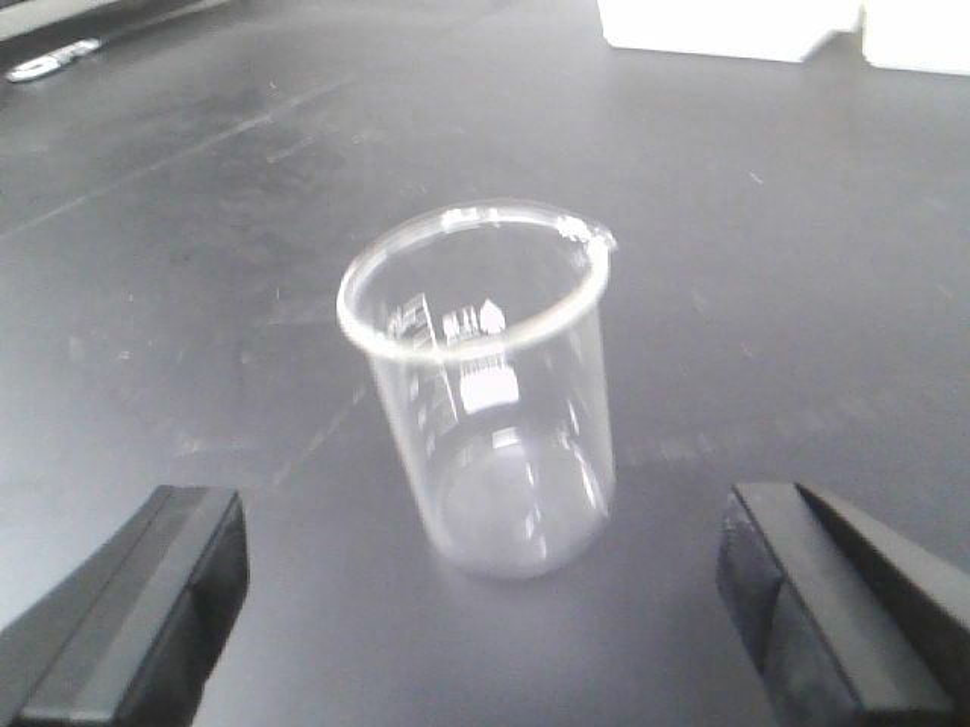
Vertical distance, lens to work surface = 14.7 centimetres
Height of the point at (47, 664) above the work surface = 8.8 centimetres
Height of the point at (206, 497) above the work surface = 7.5 centimetres
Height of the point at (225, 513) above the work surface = 7.4 centimetres
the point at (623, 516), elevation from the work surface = 0.0 centimetres
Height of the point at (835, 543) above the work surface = 6.4 centimetres
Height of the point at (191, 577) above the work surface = 7.8 centimetres
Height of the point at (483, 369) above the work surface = 5.3 centimetres
